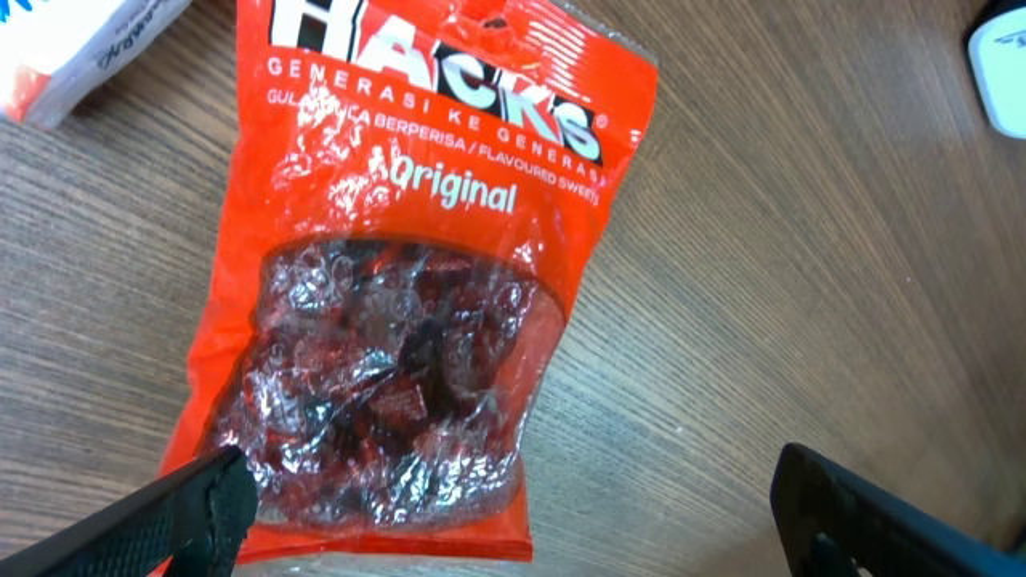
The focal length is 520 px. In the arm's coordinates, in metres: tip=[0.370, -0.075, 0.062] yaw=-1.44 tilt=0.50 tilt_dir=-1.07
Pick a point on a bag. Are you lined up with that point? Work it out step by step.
Bag: at (443, 114)
Spot straight below the gripper: (442, 391)
Error right in the picture ≈ 0.003 m
Error up in the picture ≈ 0.064 m
Picture right, in the arm's axes = (cos(yaw), sin(yaw)) = (cos(-1.44), sin(-1.44)) = (0.130, -0.991)
Picture up, in the arm's axes = (-sin(yaw), cos(yaw)) = (0.991, 0.130)
Move = error right × picture right + error up × picture up = 0.003 × (0.130, -0.991) + 0.064 × (0.991, 0.130) = (0.064, 0.005) m
New position = tip + move = (0.370, -0.075) + (0.064, 0.005) = (0.434, -0.070) m
Length of the move = √(0.064² + 0.005²) = 0.064 m
Lined up (within 0.02 m)? 0.064 ≥ 0.02, so no
